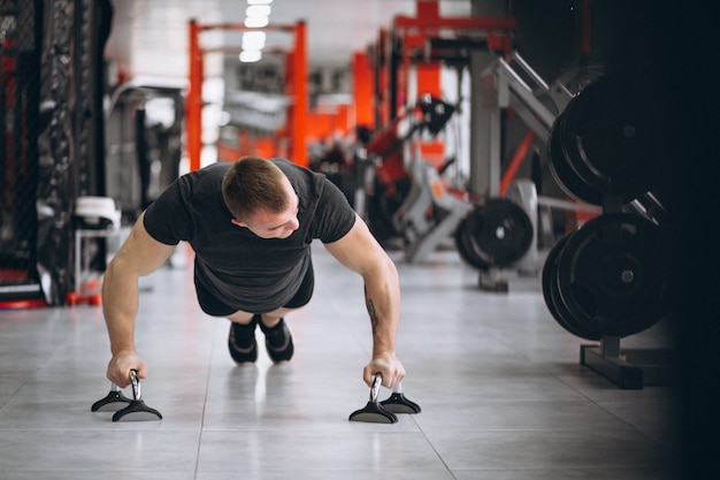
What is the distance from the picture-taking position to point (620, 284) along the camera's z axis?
10.0ft

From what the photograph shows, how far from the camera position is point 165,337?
409 centimetres

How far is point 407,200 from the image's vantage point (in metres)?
8.20

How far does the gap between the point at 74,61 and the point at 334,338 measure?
2313 millimetres

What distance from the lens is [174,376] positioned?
321 centimetres

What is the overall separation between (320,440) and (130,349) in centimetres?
52

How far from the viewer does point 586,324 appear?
121 inches

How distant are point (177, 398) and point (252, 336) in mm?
498

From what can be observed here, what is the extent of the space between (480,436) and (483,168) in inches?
180

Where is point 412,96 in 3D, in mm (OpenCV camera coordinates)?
(833, -2290, 15766)

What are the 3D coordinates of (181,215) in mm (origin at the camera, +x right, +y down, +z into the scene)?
(-418, -57, 2316)

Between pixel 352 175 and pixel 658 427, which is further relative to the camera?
pixel 352 175

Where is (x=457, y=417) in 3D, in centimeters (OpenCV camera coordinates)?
(26, 47, 264)

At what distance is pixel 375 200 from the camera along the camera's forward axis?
913 centimetres

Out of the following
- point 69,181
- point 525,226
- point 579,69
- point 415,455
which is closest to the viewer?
point 415,455

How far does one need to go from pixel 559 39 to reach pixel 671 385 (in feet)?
5.79

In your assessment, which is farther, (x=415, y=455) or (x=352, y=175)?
(x=352, y=175)

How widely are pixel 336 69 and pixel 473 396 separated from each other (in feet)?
62.5

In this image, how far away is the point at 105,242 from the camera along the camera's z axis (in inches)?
245

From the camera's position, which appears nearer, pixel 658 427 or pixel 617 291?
pixel 658 427

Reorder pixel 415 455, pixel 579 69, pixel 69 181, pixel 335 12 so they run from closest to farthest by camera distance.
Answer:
pixel 415 455
pixel 579 69
pixel 69 181
pixel 335 12

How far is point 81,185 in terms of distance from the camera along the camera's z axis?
576 centimetres

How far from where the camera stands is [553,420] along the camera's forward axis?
8.52 ft
